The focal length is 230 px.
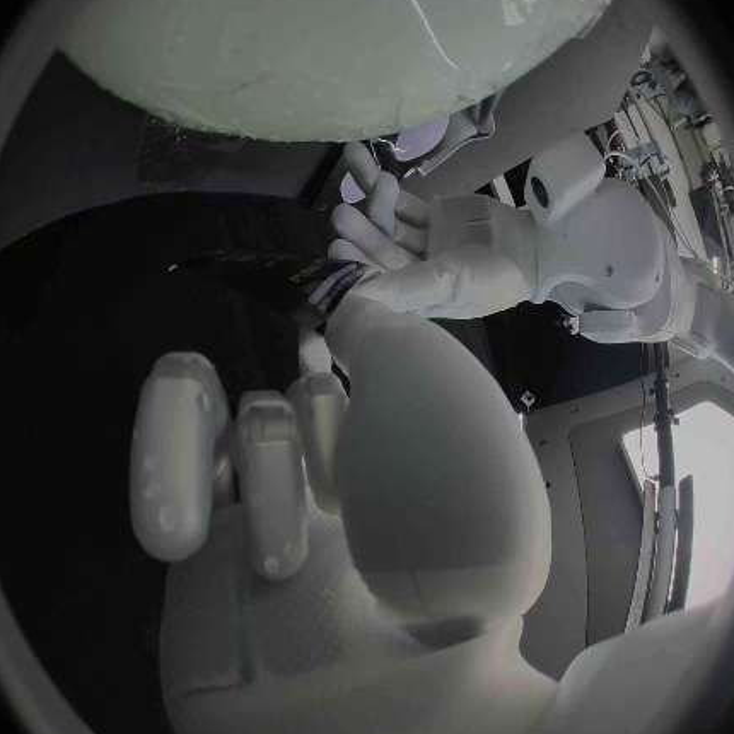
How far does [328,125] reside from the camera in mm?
45

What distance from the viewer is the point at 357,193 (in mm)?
320

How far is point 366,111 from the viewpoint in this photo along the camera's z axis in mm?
42

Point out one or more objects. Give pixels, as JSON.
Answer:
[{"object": "dark sheet", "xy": [246, 294]}]

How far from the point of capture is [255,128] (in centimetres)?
4.2

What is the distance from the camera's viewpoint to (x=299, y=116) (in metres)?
0.041
